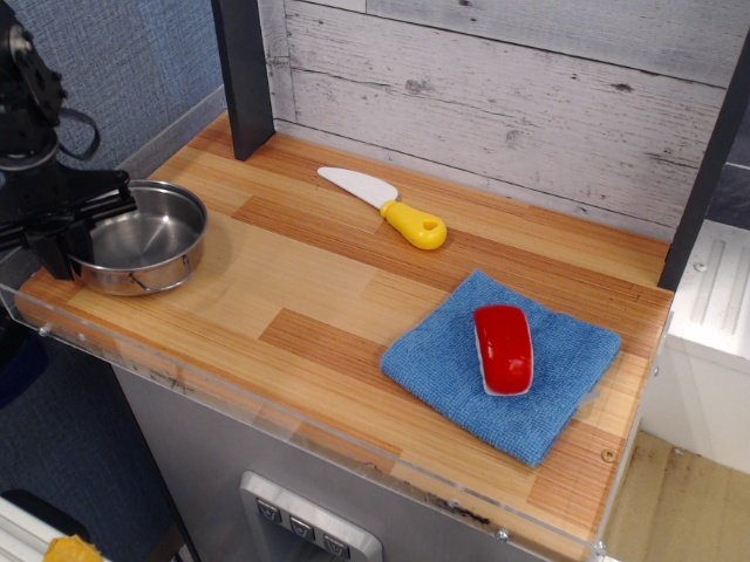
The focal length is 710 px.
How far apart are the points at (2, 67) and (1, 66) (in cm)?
0.1
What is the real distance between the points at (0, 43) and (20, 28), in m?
0.03
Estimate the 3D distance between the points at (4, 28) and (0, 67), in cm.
1.9
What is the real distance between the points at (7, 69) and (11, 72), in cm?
0.5
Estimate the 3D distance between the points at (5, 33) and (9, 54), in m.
0.01
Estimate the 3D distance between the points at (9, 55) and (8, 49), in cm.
0.3
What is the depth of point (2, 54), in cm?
33.4
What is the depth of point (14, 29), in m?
0.35
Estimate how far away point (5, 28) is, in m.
0.34
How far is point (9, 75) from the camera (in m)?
0.35
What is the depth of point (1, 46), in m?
0.33
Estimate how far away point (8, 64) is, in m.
0.34
